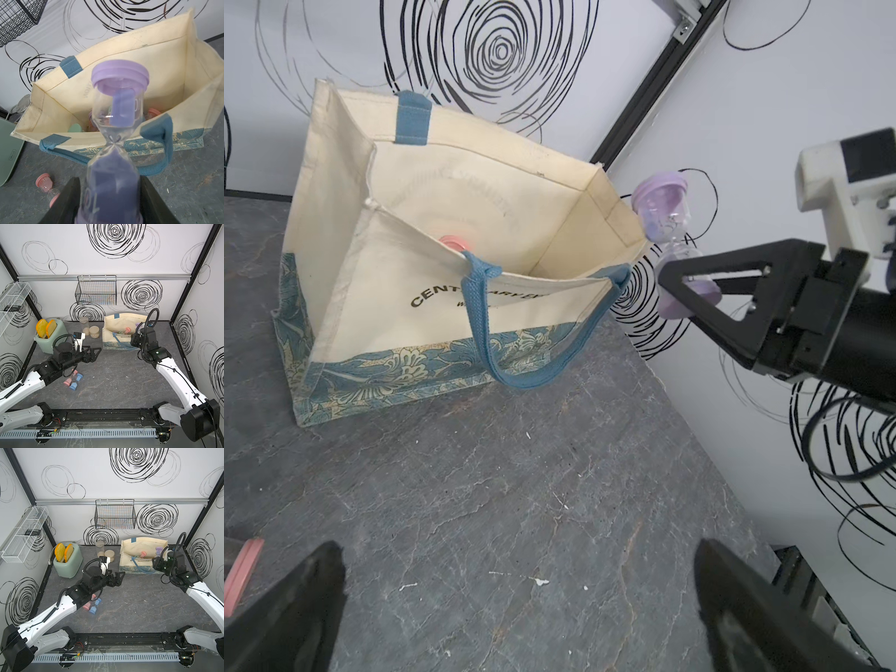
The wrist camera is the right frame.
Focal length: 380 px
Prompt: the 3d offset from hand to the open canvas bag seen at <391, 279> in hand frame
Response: 8.9 cm left, 0.3 cm up and 19.4 cm forward in the hand's frame.

